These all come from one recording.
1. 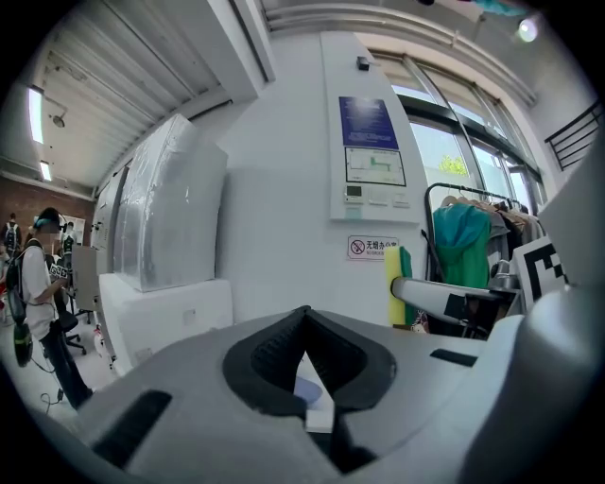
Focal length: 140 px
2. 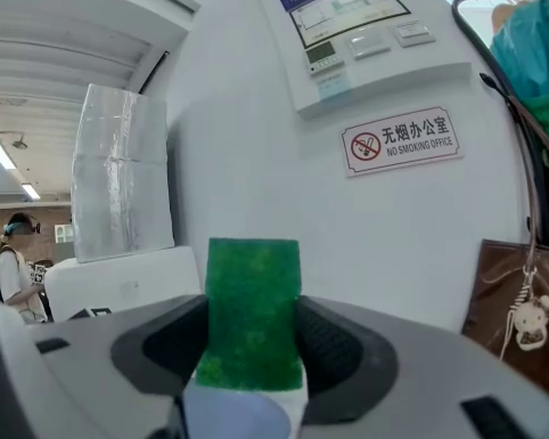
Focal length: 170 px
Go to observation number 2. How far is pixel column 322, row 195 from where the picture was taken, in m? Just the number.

0.409

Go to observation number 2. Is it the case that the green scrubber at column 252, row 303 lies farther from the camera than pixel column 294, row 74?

No.

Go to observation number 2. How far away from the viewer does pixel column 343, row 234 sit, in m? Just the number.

0.389

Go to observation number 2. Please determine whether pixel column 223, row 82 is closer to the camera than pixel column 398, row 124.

No.

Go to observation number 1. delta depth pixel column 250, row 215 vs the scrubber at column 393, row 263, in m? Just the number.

0.576

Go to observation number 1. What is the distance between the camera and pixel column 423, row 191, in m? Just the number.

0.570

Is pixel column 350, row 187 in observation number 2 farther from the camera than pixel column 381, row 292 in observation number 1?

No.

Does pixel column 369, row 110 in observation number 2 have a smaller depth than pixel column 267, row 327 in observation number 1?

No.

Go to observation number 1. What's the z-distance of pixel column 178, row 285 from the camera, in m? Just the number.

0.431

